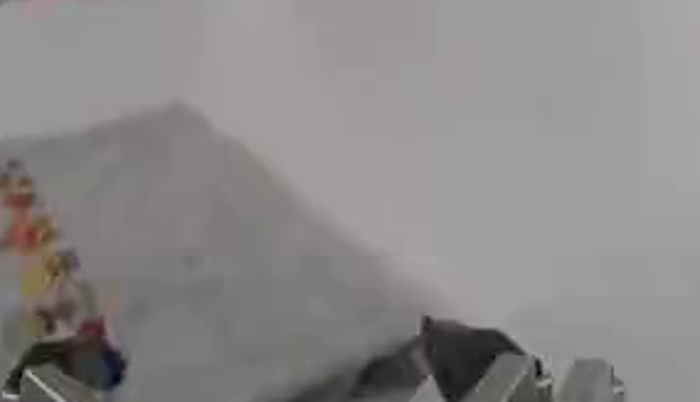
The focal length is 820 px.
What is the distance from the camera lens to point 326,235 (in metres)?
0.350

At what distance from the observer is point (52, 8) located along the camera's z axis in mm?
540

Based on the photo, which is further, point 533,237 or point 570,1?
point 570,1

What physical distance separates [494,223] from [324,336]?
0.104m

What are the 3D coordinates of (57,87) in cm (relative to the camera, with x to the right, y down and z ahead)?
(-17.1, -6.6, 45.8)

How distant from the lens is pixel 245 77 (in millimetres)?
459

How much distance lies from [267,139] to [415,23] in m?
0.143

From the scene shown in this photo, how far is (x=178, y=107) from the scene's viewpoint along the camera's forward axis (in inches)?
16.44

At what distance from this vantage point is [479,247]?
0.347m

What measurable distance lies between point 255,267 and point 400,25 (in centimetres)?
23.0

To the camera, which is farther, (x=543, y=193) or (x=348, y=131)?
(x=348, y=131)

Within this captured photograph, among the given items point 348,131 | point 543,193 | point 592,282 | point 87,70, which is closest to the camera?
point 592,282

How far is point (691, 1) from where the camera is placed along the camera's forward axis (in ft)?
1.674

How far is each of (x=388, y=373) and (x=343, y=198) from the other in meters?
0.101

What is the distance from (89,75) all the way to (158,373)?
24.5cm

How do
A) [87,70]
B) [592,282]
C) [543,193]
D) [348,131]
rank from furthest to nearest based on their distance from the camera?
[87,70] > [348,131] > [543,193] > [592,282]

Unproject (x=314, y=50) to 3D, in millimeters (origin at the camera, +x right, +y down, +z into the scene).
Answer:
(-22, -88, 479)

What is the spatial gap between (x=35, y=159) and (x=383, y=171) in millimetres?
162

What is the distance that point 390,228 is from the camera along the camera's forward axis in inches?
14.00

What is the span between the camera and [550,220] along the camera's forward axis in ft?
1.175

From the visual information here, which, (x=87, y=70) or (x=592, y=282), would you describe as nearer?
(x=592, y=282)

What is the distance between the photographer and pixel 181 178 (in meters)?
0.373

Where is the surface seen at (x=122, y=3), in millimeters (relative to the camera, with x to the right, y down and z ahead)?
(-156, -134, 538)
